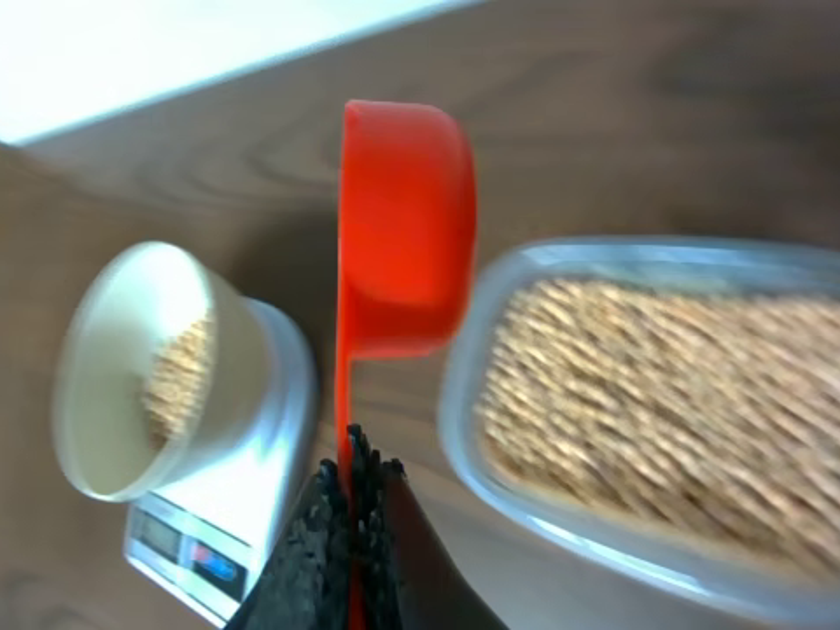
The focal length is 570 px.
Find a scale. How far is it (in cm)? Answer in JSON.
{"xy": [202, 522], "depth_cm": 40.3}
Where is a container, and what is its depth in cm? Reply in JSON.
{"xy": [692, 265], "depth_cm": 21.0}
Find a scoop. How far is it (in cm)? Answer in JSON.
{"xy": [408, 195], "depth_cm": 11.0}
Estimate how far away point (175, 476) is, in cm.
33.7
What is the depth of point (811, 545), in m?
0.178
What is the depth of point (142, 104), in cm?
69.0
